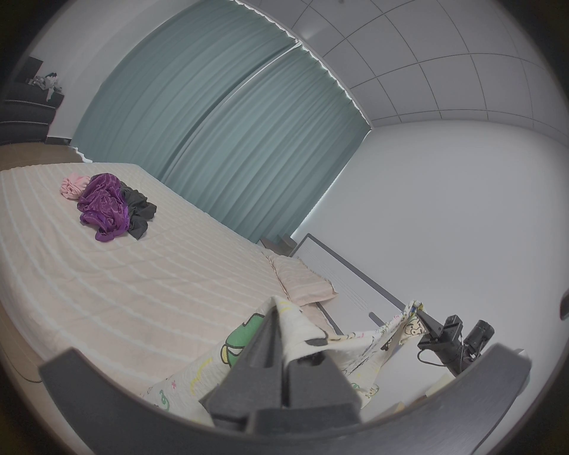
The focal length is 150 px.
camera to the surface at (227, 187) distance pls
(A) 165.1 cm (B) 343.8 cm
A
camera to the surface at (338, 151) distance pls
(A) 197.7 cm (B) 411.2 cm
A
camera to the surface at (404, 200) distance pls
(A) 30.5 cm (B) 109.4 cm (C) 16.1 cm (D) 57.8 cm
B
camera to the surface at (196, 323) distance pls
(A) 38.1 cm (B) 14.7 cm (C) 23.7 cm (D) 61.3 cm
A
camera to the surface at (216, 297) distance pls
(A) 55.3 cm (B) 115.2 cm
A
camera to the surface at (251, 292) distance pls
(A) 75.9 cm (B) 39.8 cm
A
